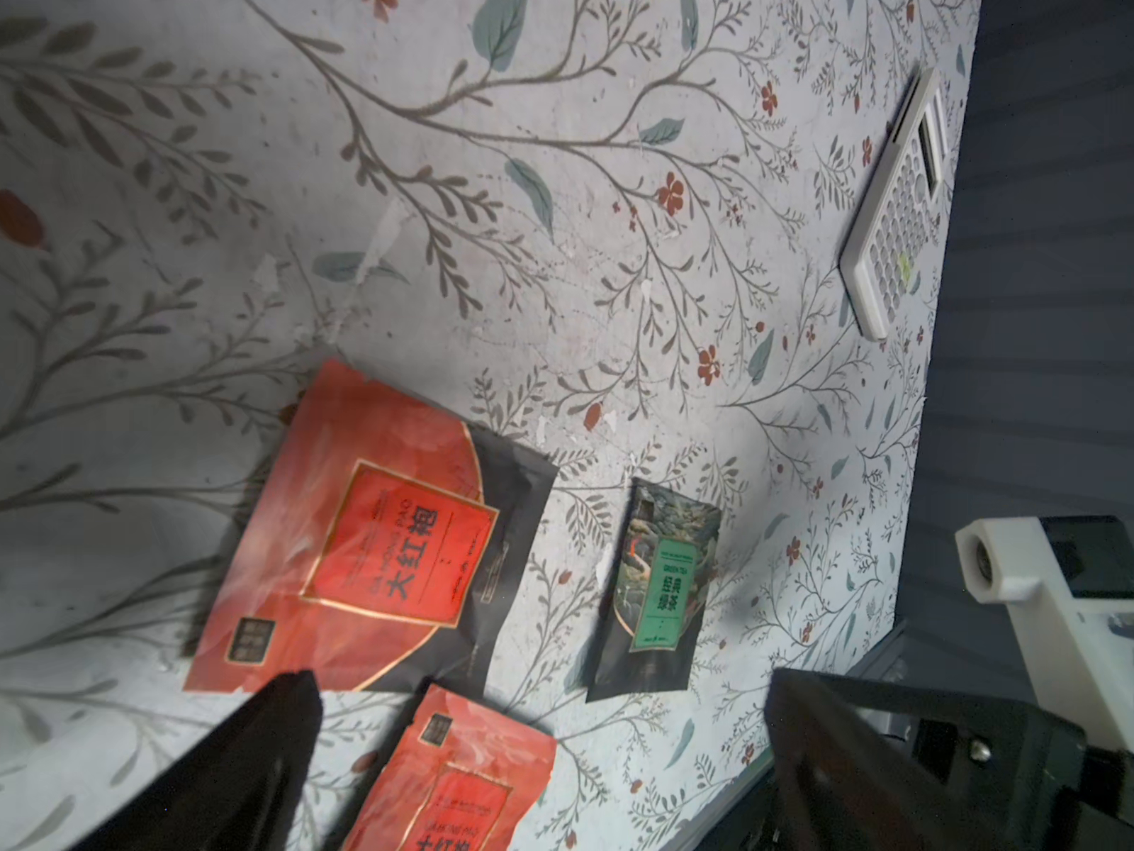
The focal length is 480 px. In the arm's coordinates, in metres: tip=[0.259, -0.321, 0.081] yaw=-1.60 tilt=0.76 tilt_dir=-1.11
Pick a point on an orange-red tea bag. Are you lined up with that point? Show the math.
Orange-red tea bag: pixel (366, 544)
Going straight down, the gripper lands at: (407, 586)
Offset right in the picture ≈ -0.010 m
Offset up in the picture ≈ 0.015 m
Picture right, in the arm's axes = (cos(yaw), sin(yaw)) = (cos(-1.60), sin(-1.60)) = (-0.029, -1.000)
Picture up, in the arm's axes = (-sin(yaw), cos(yaw)) = (1.000, -0.029)
Move = offset right × picture right + offset up × picture up = -0.010 × (-0.029, -1.000) + 0.015 × (1.000, -0.029) = (0.015, 0.010) m
New position = tip + move = (0.259, -0.321) + (0.015, 0.010) = (0.274, -0.311) m
Distance to move = √(0.015² + 0.010²) = 0.018 m
Lined up (within 0.02 m)? 0.018 < 0.02, so yes
